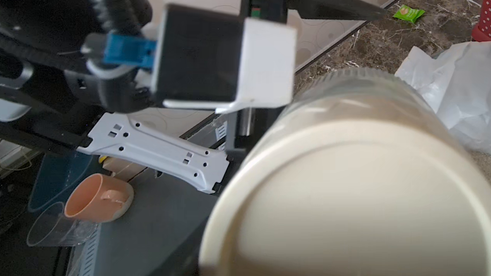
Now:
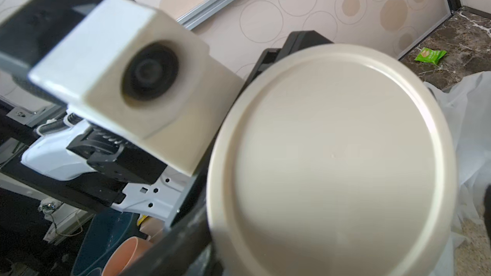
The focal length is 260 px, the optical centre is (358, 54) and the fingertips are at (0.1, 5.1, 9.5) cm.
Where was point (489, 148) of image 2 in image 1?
[464, 110]
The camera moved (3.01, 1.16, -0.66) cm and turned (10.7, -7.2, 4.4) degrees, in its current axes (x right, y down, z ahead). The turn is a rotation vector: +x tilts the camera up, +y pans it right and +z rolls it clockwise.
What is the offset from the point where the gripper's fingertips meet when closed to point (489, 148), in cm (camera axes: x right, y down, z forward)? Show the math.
In image 1: (464, 110)
Lens distortion: small
Corrected for the turn = (464, 110) rotated by (-10.7, 7.2, -4.4) degrees = (519, 158)
Disparity in x = 519 - 489 = 30 px
Pixels from centre = 519 - 358 = 161 px
Depth = (focal length · move right - pixels from centre · move ahead) / disparity = (260 · 3.01 - 161 · (-0.66)) / 30 = (782.6 - (-106.26)) / 30 = 888.86 / 30 = 29.6 cm
Right of the camera ≈ 14.8 cm
Down from the camera ≈ 10.0 cm
From the fingertips = (right, down, depth) - fingertips = (14.8, 10.0, 29.6) - (0.1, 5.1, 9.5) = (14.7, 4.9, 20.1) cm
If I closed now, would that point be between the fingertips? no
